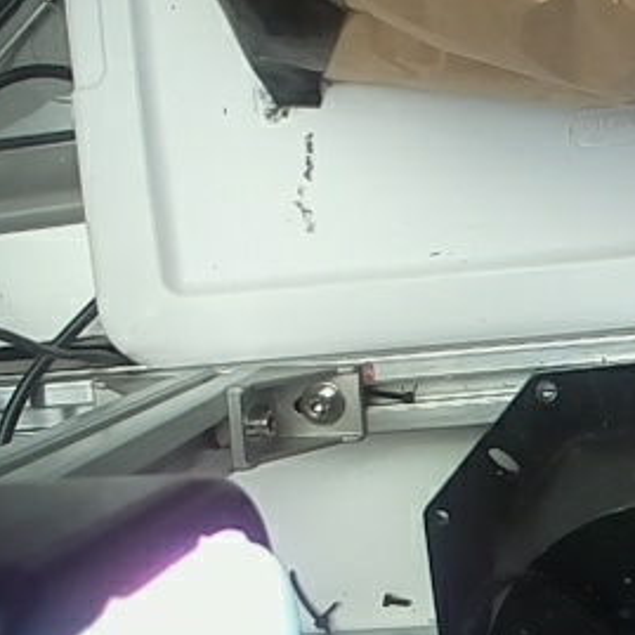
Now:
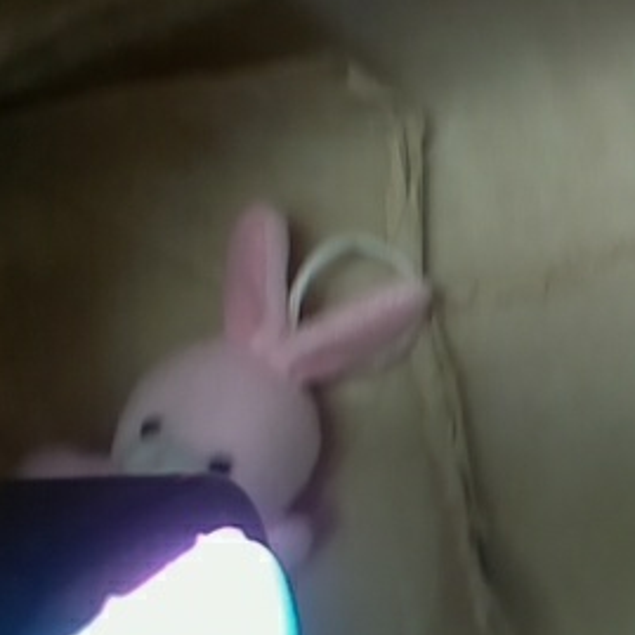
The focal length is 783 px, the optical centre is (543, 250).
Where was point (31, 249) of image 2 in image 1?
out of view
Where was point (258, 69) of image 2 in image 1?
out of view
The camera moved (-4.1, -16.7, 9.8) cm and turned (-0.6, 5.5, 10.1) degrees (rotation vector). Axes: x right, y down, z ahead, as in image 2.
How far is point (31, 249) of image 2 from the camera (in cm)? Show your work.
In image 1: out of view, so can't triangulate
Depth ≈ 16.2 cm
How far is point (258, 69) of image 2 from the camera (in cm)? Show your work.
In image 1: out of view, so can't triangulate
Depth ≈ 16.6 cm
